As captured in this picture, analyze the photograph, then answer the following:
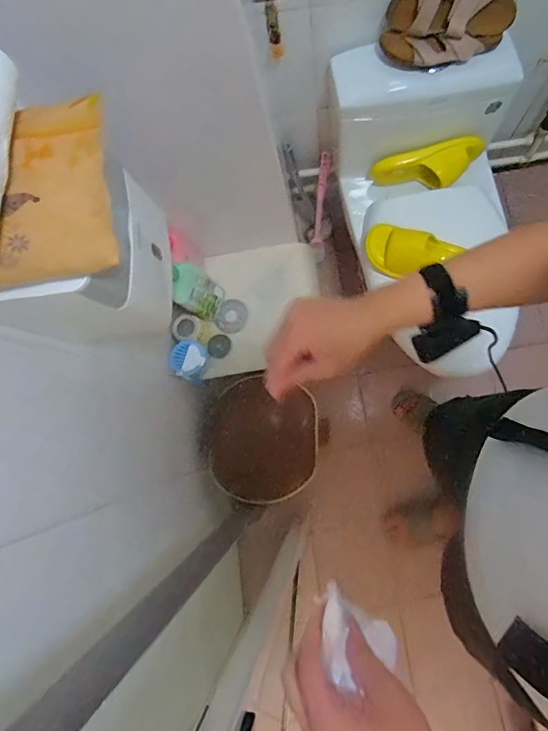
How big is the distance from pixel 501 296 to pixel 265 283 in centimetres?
80.3

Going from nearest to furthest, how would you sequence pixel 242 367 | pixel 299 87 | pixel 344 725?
pixel 344 725 → pixel 299 87 → pixel 242 367

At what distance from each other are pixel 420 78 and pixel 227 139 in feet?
1.451

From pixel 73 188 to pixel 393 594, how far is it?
1.217 m

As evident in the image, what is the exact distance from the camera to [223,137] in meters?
0.982

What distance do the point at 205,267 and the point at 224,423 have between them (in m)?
0.370

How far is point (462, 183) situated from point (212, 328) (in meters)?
0.687

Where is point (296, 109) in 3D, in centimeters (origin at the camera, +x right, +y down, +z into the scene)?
(4.9, -60.8, 100.5)

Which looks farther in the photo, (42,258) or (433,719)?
(433,719)

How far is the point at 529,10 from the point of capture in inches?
30.65

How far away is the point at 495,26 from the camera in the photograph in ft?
2.395

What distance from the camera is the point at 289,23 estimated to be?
76.2cm

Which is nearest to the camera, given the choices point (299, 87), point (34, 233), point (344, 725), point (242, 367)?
point (344, 725)

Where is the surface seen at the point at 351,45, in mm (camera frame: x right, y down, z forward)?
(156, -663, 836)

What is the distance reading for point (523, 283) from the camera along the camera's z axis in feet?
1.379

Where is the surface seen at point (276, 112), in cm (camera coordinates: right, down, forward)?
(0.0, -59.4, 99.9)

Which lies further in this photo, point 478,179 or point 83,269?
point 478,179

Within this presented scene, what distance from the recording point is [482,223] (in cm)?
103.6

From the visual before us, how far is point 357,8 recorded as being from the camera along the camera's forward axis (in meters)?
0.773

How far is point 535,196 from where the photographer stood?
1404mm

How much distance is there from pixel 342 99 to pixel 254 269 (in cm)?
47.1

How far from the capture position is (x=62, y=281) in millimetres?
436
